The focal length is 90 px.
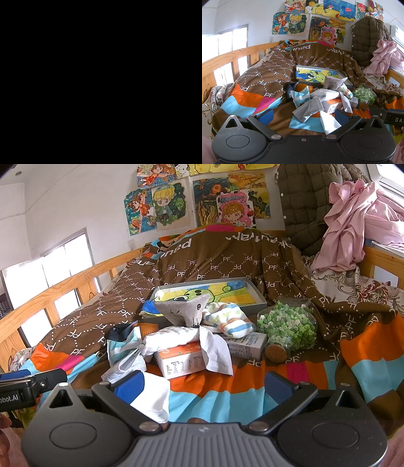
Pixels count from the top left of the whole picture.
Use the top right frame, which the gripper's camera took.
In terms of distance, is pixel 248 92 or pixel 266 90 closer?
pixel 248 92

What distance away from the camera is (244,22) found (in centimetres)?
111.5

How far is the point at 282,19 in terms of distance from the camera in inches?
44.18

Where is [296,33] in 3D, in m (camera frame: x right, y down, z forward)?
(-0.107, -0.781, 1.224)

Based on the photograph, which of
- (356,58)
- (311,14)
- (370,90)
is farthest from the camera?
(311,14)

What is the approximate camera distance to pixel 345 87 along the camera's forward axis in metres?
0.450

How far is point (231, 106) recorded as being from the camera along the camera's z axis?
0.201 metres

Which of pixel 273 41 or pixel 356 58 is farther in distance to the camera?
pixel 273 41

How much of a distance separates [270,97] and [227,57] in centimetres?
32.4

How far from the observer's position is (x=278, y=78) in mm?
429

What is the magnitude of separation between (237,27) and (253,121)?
1959mm

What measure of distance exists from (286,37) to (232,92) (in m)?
1.266

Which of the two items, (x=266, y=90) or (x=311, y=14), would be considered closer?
(x=266, y=90)

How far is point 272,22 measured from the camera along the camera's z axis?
1147mm

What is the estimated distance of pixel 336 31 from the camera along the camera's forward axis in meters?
1.151

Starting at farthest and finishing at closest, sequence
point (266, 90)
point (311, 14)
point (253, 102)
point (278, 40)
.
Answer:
point (278, 40) → point (311, 14) → point (266, 90) → point (253, 102)

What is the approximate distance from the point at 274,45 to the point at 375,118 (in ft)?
3.667

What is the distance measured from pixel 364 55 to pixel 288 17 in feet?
3.766

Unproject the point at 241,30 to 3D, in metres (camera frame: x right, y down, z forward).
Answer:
(-1.140, -1.023, 1.197)

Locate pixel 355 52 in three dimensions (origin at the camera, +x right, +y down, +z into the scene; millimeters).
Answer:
(618, -412, 950)

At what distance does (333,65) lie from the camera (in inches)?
31.97

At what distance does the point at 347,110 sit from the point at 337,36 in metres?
1.220

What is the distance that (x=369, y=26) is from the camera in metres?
0.701
